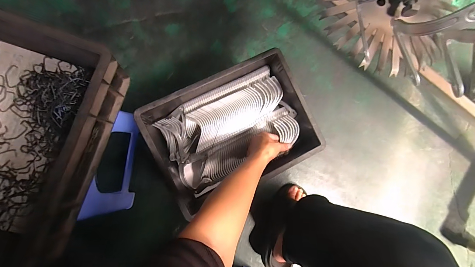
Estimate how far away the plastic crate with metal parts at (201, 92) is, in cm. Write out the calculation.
Opposite edges: (158, 166), (301, 94)
Actual size: about 37.0 cm
Apparent size = sqrt((301 - 158)^2 + (166 - 94)^2) = 160 px
Focal length: about 230 px
Depth = focal length * actual size / apparent size = 230 * 37.0 / 160 = 53.2 cm
